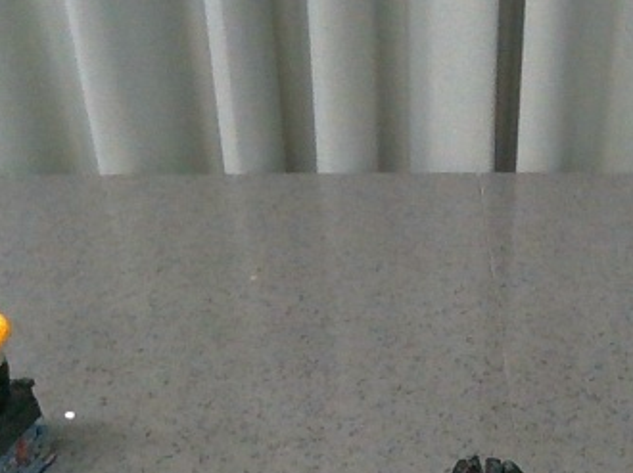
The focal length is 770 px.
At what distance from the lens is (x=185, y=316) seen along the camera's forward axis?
1.503 ft

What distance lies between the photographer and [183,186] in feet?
2.170

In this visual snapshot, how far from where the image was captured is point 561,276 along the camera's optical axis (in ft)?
1.559

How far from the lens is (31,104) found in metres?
0.724

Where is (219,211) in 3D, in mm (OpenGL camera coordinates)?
(-74, 18, -609)

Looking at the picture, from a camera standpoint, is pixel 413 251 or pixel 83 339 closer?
pixel 83 339

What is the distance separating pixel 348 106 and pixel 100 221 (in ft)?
0.738

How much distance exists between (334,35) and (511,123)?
0.566ft

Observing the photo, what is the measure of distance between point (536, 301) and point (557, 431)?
0.407ft

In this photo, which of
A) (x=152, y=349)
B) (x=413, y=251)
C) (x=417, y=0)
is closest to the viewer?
(x=152, y=349)

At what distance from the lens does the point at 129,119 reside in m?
0.700

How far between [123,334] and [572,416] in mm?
252

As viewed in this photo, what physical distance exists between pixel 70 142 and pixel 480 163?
14.85 inches

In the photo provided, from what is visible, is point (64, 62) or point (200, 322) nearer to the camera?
point (200, 322)

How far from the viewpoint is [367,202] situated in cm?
60.9

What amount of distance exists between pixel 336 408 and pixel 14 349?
19.1cm

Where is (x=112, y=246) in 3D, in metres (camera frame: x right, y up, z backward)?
(-0.143, -0.008, -0.558)

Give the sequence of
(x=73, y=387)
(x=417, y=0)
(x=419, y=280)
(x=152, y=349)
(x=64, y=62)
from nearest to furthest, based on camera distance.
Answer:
(x=73, y=387) < (x=152, y=349) < (x=419, y=280) < (x=417, y=0) < (x=64, y=62)

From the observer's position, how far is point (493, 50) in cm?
63.8

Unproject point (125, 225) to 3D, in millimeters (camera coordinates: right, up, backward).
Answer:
(-142, 7, -594)

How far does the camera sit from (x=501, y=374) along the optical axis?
38.3 cm

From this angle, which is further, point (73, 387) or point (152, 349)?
point (152, 349)

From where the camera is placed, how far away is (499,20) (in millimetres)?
640
